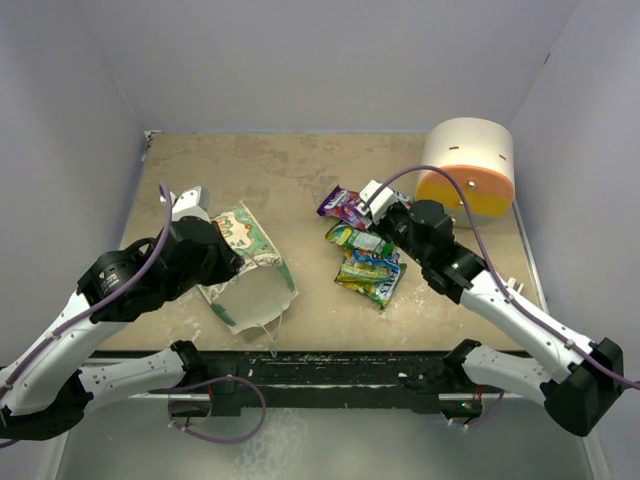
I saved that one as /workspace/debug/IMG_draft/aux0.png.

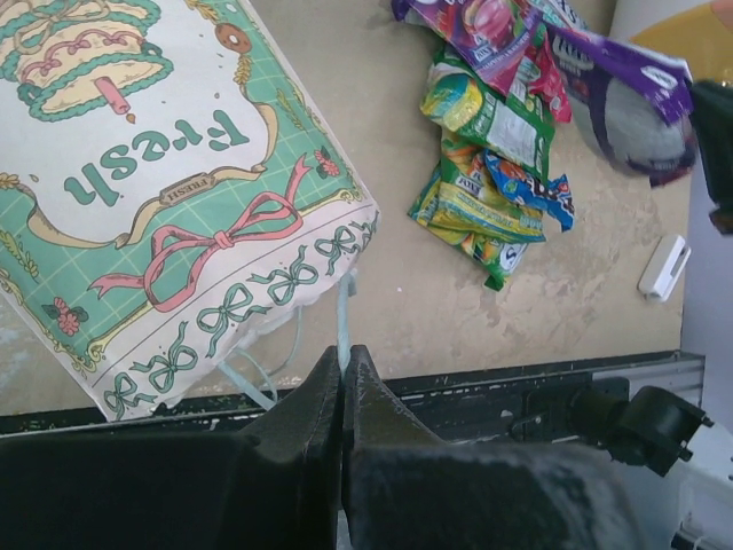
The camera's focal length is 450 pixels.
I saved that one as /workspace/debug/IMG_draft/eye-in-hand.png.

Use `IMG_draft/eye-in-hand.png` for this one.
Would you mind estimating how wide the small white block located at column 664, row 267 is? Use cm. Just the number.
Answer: 4.7
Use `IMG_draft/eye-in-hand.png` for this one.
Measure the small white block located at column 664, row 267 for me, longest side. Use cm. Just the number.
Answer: 10.5
